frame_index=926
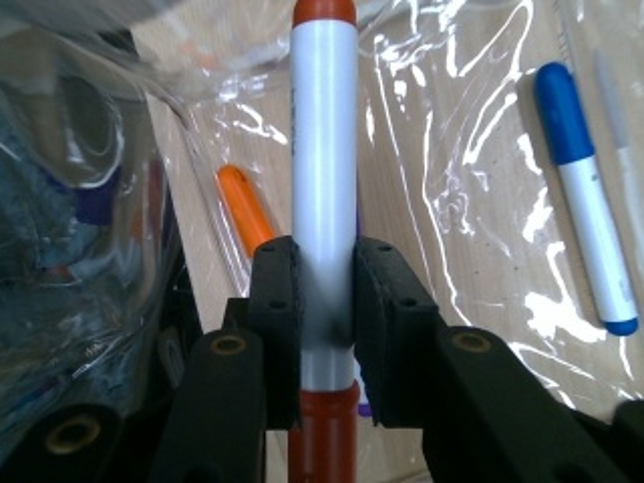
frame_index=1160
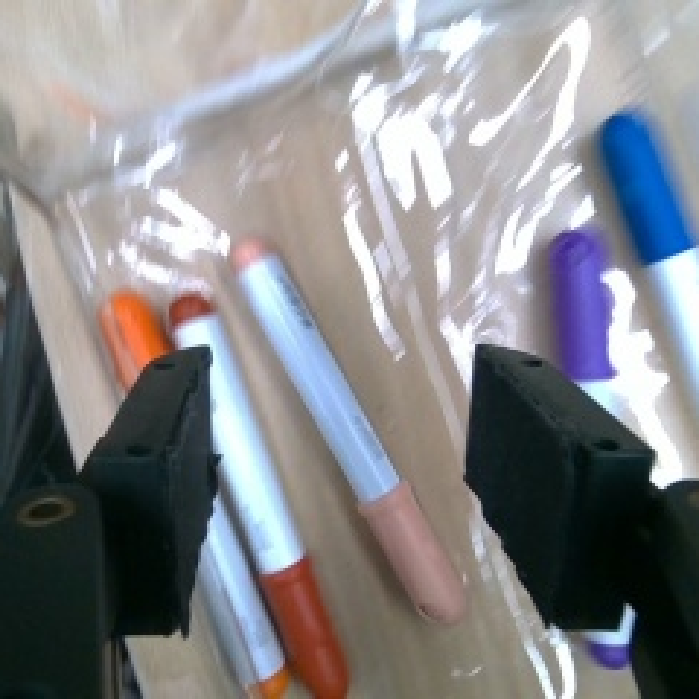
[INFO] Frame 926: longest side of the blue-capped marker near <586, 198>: 134 millimeters
